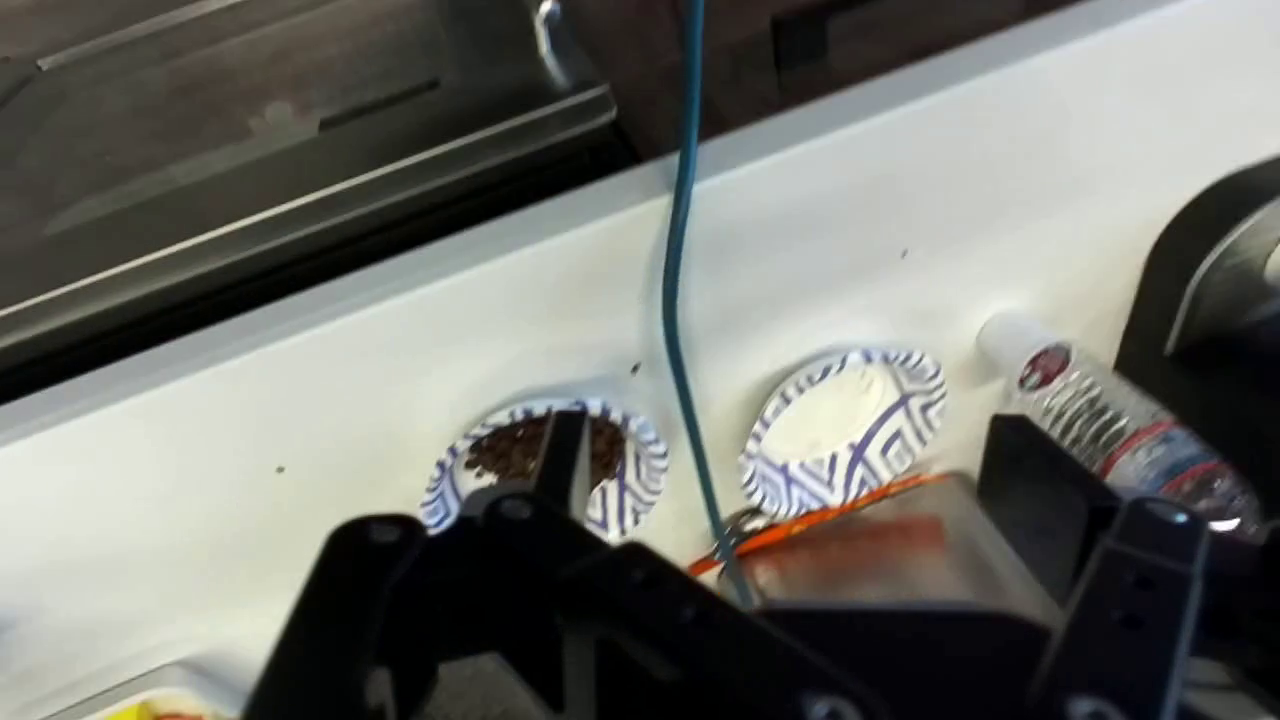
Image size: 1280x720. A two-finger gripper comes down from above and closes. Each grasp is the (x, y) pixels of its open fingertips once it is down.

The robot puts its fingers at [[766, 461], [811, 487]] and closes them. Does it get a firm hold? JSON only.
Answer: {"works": false, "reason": "finger_hits_object"}

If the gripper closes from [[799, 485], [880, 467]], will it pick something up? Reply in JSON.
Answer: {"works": false, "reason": "finger_hits_object"}

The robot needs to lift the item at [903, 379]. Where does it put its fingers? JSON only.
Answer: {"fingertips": [[701, 416], [815, 400]]}

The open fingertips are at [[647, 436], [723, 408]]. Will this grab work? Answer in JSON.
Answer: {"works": false, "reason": "blocked"}

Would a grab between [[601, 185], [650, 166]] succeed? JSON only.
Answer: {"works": false, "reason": "misses"}

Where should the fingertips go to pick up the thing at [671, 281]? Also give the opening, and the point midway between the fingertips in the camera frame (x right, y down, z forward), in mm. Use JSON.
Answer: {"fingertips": [[666, 430], [707, 421]], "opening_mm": 28, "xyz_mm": [27, 41, 473]}

